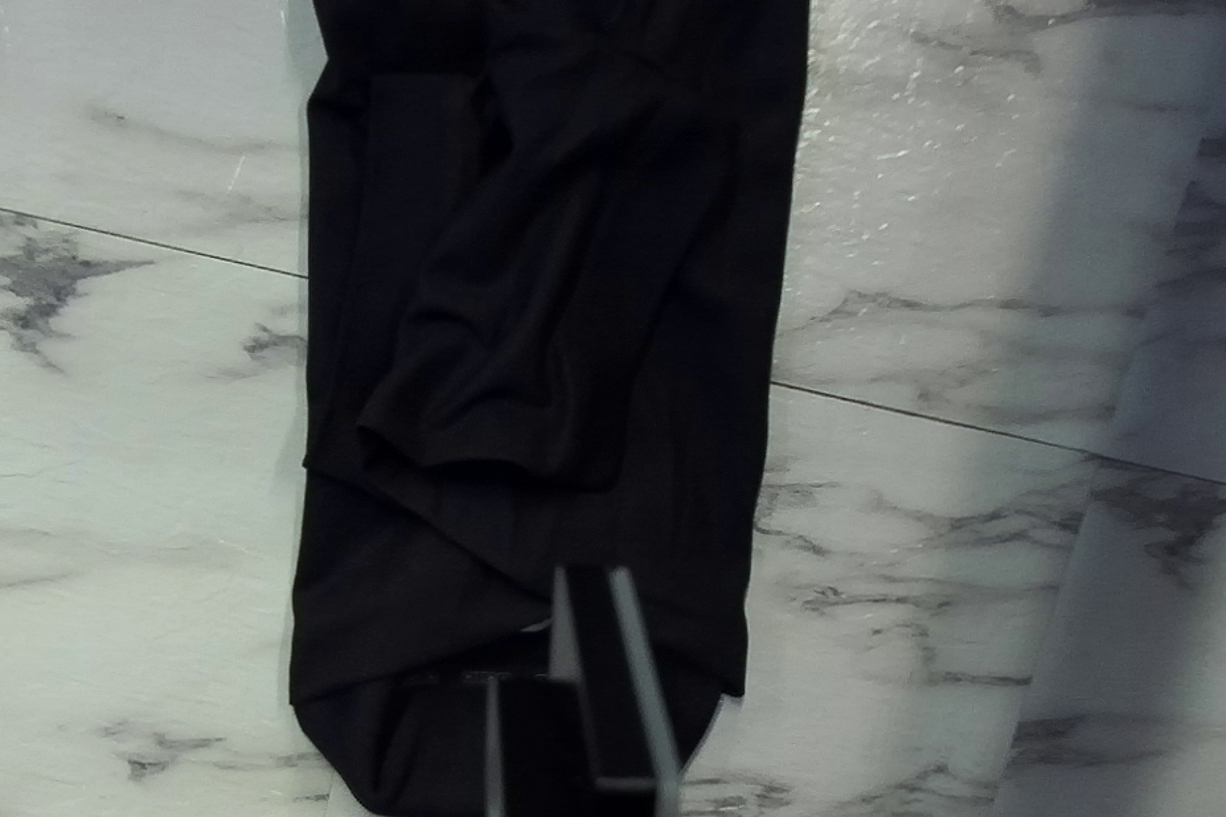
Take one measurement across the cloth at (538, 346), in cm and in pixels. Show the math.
Real span: about 18.6 cm
Edges: (309, 344), (770, 349)
Apparent span = sqrt((770 - 309)^2 + (349 - 344)^2) = 461 px
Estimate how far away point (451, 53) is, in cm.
49.6
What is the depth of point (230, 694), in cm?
56.6
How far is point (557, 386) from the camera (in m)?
0.523
